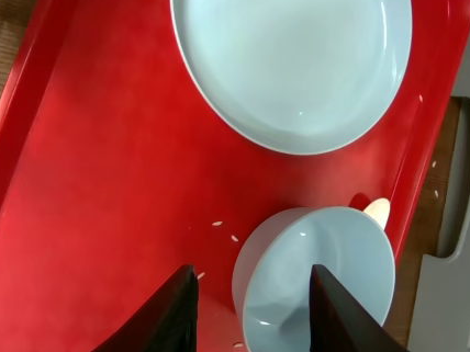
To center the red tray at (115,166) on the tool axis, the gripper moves 8.2 centimeters left and 2.4 centimeters down.
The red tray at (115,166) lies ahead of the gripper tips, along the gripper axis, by 11.4 centimeters.
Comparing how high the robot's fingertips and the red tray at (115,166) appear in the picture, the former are lower.
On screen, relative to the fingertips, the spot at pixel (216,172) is higher.
